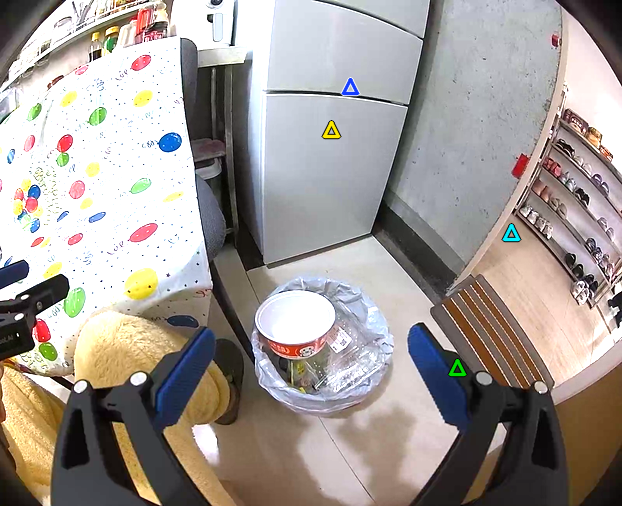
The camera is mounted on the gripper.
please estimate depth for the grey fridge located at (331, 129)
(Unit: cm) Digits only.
58.6

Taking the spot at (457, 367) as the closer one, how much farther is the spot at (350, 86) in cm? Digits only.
43.6

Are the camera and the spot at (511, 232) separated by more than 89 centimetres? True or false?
true

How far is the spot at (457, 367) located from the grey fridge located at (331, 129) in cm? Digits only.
65.6

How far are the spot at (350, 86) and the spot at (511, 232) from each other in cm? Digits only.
166.7

